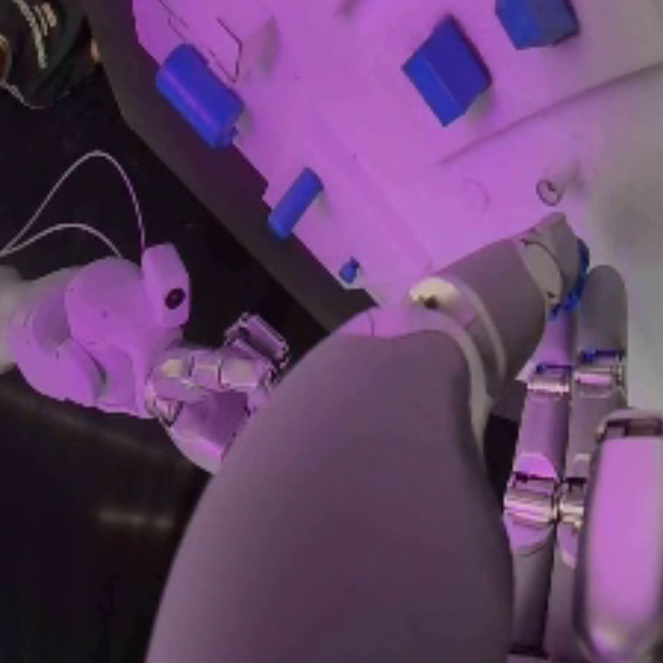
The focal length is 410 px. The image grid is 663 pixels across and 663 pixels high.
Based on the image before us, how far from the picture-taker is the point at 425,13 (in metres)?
0.122

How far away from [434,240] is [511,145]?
0.100m

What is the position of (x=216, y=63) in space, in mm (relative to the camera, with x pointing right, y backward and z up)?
(-75, -231, 127)

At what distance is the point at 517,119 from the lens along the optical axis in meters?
0.126

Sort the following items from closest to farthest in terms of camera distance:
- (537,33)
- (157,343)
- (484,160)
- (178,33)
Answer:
(537,33) → (484,160) → (178,33) → (157,343)

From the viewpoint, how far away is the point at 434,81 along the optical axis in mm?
118

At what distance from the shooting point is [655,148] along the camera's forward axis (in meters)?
0.096

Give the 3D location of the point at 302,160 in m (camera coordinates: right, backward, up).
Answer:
(-0.024, -0.283, 0.095)

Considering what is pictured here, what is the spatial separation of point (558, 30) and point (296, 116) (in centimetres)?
19.1

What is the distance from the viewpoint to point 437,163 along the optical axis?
0.191m

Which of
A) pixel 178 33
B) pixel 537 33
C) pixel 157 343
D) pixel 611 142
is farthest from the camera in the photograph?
pixel 157 343

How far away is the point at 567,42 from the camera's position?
0.297 feet

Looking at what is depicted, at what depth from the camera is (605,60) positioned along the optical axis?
8.5 centimetres

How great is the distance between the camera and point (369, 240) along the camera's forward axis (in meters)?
0.294

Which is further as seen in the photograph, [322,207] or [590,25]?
[322,207]

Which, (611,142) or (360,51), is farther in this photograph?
(360,51)

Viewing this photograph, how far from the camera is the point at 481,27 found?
0.357ft

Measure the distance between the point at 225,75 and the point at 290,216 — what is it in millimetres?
81

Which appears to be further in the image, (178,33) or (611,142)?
(178,33)

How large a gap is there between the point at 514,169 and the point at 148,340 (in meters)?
0.313

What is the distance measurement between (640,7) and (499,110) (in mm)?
63

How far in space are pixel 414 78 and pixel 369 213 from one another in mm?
142

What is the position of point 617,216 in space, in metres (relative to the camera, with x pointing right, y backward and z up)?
(0.106, -0.128, 0.041)
